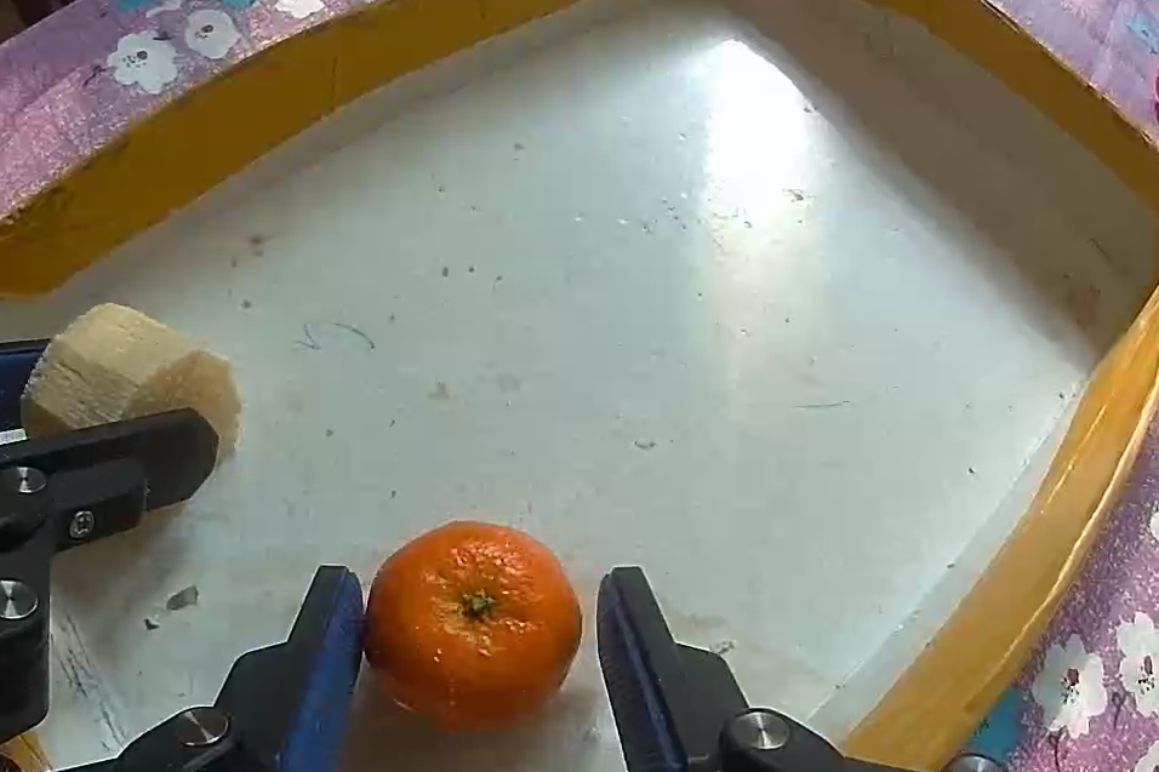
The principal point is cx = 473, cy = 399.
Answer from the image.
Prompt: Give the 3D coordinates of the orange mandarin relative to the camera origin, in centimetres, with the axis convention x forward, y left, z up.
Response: [10.9, -0.1, -3.5]

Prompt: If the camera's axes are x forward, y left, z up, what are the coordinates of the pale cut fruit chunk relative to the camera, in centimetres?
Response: [13.2, 6.3, 0.6]

